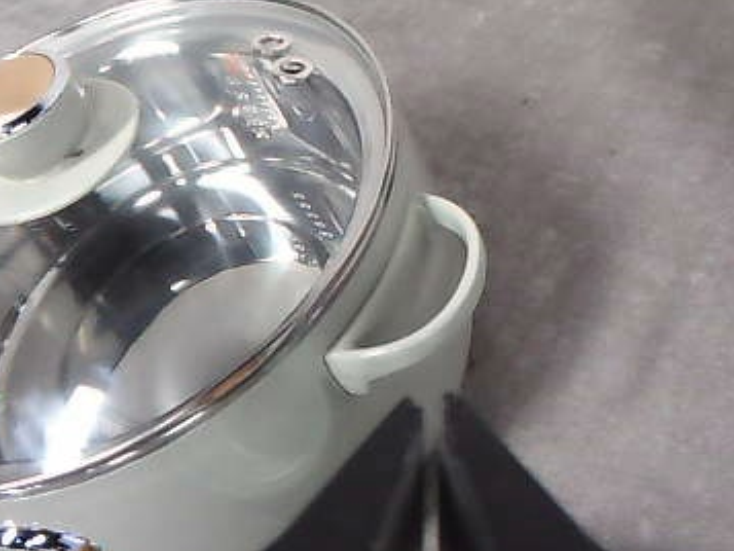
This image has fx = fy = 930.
Can you tell how far pixel [231, 416] is from the camera? A rough figure will do. Answer: 292 millimetres
Can you tell how far pixel [171, 350] is from the camera? A rough figure will do. Answer: 460 millimetres
Can you tell how far pixel [700, 247] is from the camera? A rough figure will do. Answer: 427 millimetres
Can you tell how far pixel [661, 245] is from the camera? A rough figure will do. Answer: 434 millimetres
Can you tell how far pixel [609, 255] is from the camera? A rough figure will do. Answer: 440 millimetres
Can you tell how far pixel [134, 46] is from the camera? A rough figure will do. Answer: 422 millimetres
From this vantage point, how far off is pixel [97, 408]? A rough figure will do. Answer: 436 millimetres
